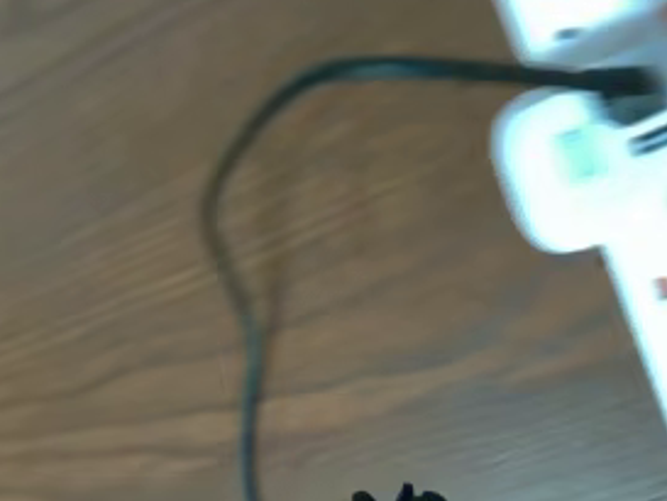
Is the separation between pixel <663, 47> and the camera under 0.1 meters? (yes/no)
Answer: no
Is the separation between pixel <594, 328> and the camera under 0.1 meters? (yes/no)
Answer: no
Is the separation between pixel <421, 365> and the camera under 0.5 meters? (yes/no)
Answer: yes
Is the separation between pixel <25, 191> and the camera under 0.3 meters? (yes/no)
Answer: no
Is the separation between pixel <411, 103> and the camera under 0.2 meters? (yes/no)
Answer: no
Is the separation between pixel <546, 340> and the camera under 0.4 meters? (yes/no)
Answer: yes
